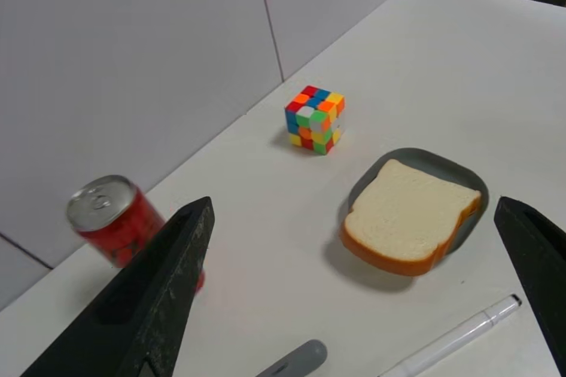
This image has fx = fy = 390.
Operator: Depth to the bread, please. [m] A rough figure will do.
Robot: 0.38
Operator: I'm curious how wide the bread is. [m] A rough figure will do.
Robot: 0.10
